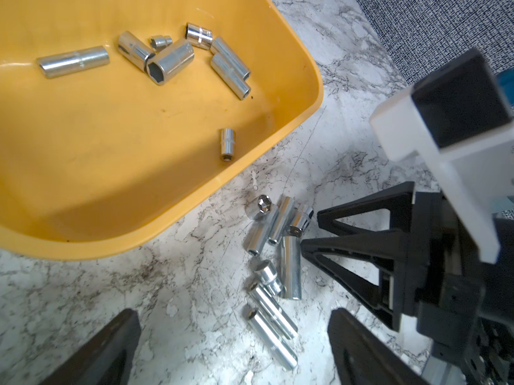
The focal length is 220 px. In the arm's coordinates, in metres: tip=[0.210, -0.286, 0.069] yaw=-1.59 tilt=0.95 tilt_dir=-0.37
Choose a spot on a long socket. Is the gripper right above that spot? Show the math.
Long socket: at (280, 349)
Spot straight below the gripper: (192, 309)
Gap right in the image ≈ 0.060 m
Gap up in the image ≈ -0.025 m
Image right, in the arm's axes = (cos(yaw), sin(yaw)) = (cos(-1.59), sin(-1.59)) = (-0.019, -1.000)
Image up, in the arm's axes = (-sin(yaw), cos(yaw)) = (1.000, -0.019)
Move = gap right × image right + gap up × image up = 0.060 × (-0.019, -1.000) + (-0.025) × (1.000, -0.019) = (-0.026, -0.060) m
Goal = tip + move = (0.210, -0.286) + (-0.026, -0.060) = (0.184, -0.346) m
Distance to move = √((-0.026)² + (-0.060)²) = 0.065 m
Lined up (within 0.02 m)? 0.065 ≥ 0.02, so no
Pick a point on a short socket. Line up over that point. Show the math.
Short socket: at (134, 50)
Spot straight below the gripper: (192, 309)
Gap right in the image ≈ -0.064 m
Gap up in the image ≈ 0.175 m
Image right, in the arm's axes = (cos(yaw), sin(yaw)) = (cos(-1.59), sin(-1.59)) = (-0.019, -1.000)
Image up, in the arm's axes = (-sin(yaw), cos(yaw)) = (1.000, -0.019)
Move = gap right × image right + gap up × image up = -0.064 × (-0.019, -1.000) + 0.175 × (1.000, -0.019) = (0.176, 0.061) m
Goal = tip + move = (0.210, -0.286) + (0.176, 0.061) = (0.386, -0.225) m
Distance to move = √(0.176² + 0.061²) = 0.186 m
Already lined up (within 0.02 m)? 0.186 ≥ 0.02, so no
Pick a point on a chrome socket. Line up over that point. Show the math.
Chrome socket: at (72, 62)
Spot straight below the gripper: (192, 309)
Gap right in the image ≈ -0.100 m
Gap up in the image ≈ 0.148 m
Image right, in the arm's axes = (cos(yaw), sin(yaw)) = (cos(-1.59), sin(-1.59)) = (-0.019, -1.000)
Image up, in the arm's axes = (-sin(yaw), cos(yaw)) = (1.000, -0.019)
Move = gap right × image right + gap up × image up = -0.100 × (-0.019, -1.000) + 0.148 × (1.000, -0.019) = (0.150, 0.097) m
Goal = tip + move = (0.210, -0.286) + (0.150, 0.097) = (0.360, -0.189) m
Distance to move = √(0.150² + 0.097²) = 0.179 m
Already lined up (within 0.02 m)? 0.179 ≥ 0.02, so no
